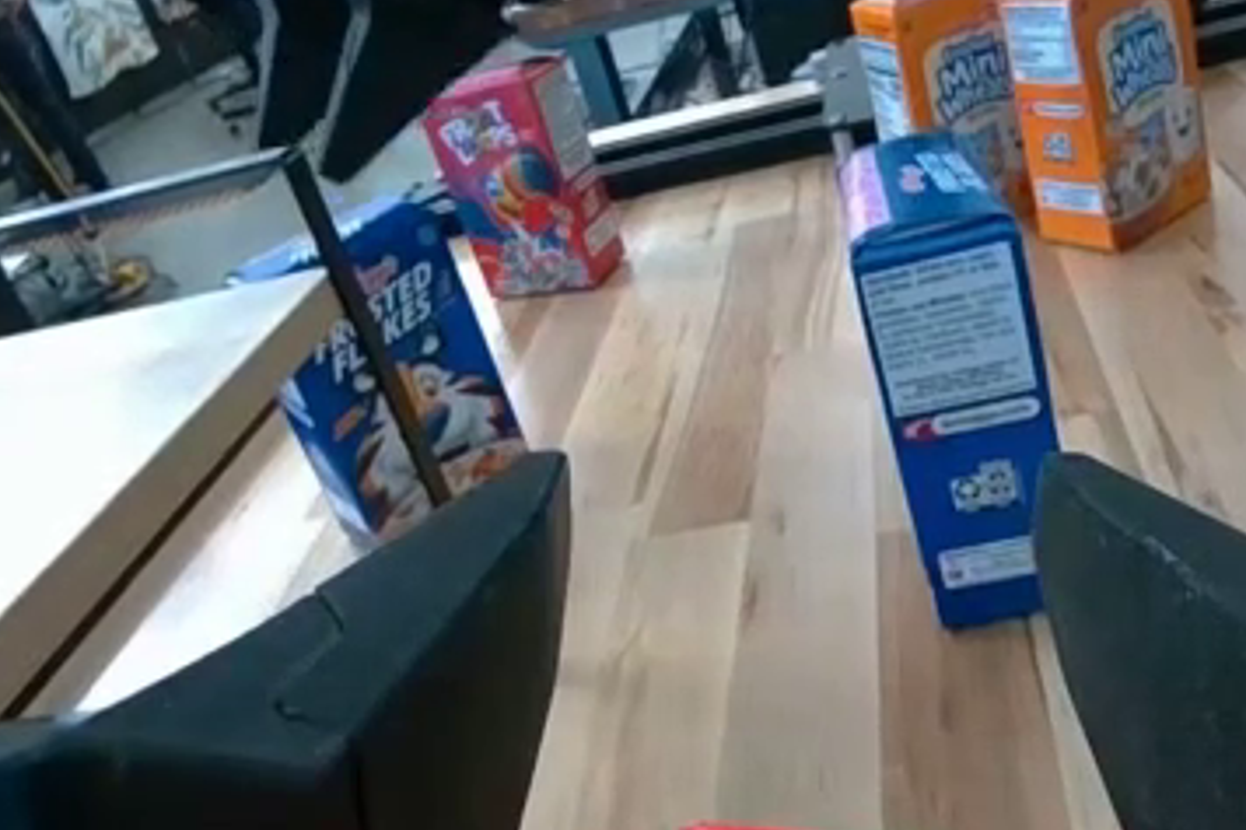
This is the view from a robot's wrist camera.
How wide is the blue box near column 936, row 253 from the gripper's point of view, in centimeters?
4.1

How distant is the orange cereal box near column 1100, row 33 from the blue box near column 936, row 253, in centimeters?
24.5

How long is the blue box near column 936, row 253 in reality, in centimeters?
13.7

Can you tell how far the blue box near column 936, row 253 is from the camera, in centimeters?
27.5

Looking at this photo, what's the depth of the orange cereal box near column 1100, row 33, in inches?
18.5

